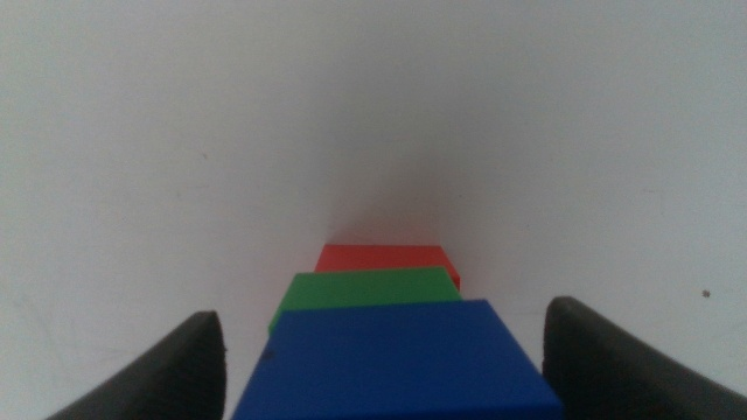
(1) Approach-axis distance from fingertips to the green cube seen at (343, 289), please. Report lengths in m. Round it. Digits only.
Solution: 0.04
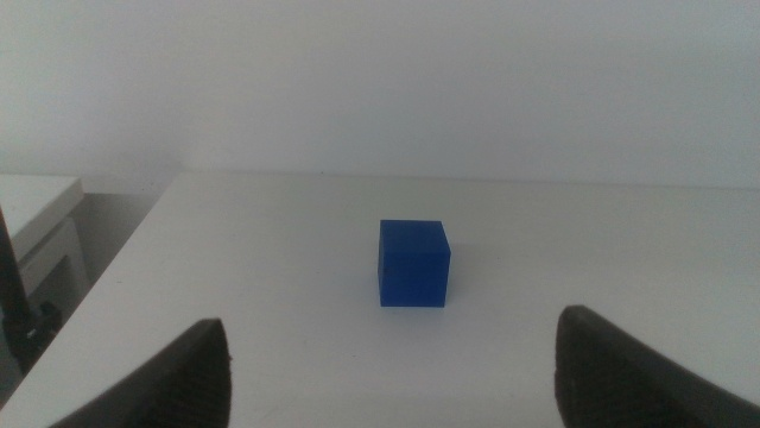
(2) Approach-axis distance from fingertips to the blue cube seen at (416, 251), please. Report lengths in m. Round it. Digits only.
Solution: 0.25
